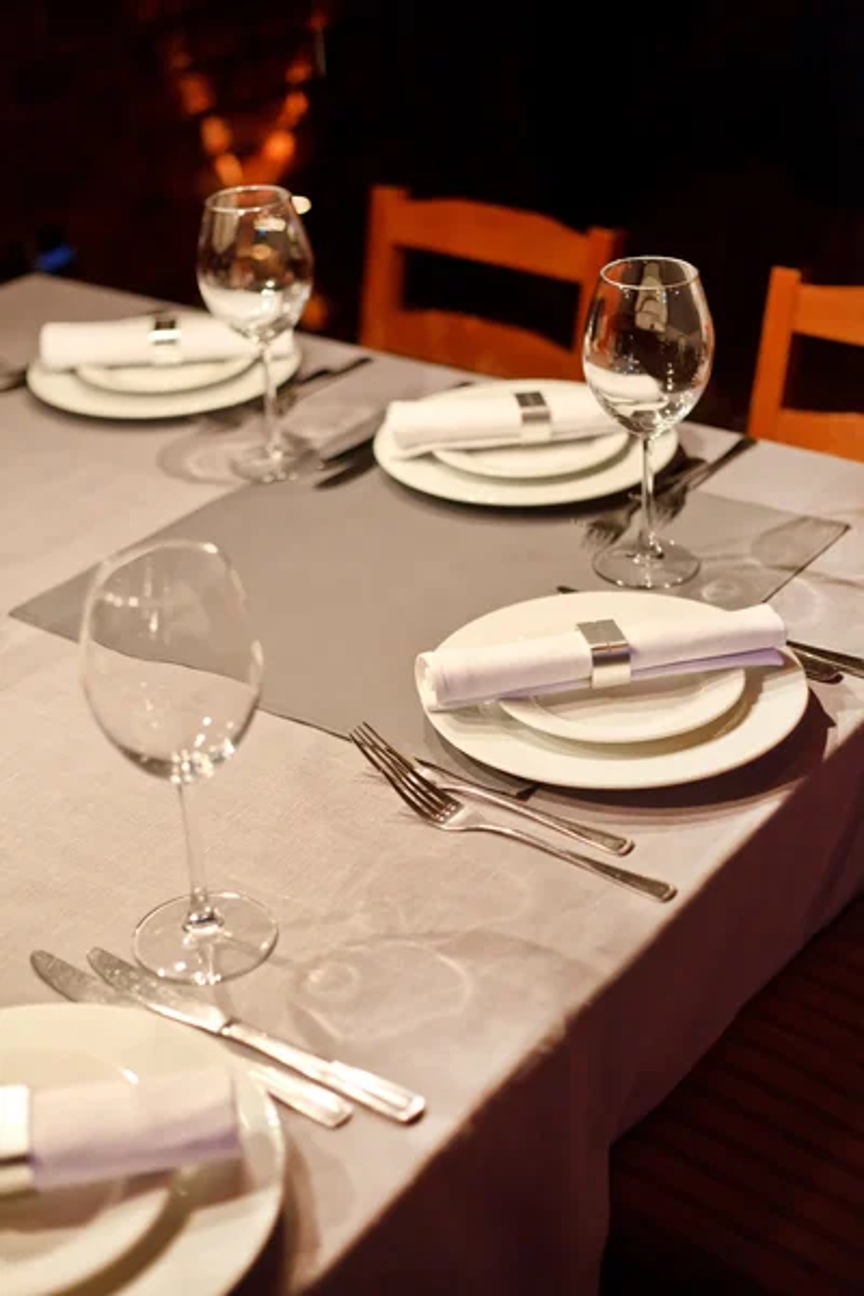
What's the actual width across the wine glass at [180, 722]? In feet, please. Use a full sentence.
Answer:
The real width of the wine glass at [180, 722] is roughly 0.3 feet.
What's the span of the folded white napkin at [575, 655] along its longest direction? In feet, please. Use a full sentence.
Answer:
Physically, the folded white napkin at [575, 655] is about 0.7 feet in length.
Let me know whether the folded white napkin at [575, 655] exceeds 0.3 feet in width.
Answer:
nope
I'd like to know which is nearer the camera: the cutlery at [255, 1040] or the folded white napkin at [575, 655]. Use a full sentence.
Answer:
In this photo, of the cutlery at [255, 1040] and the folded white napkin at [575, 655], the one closer to the camera is the cutlery.
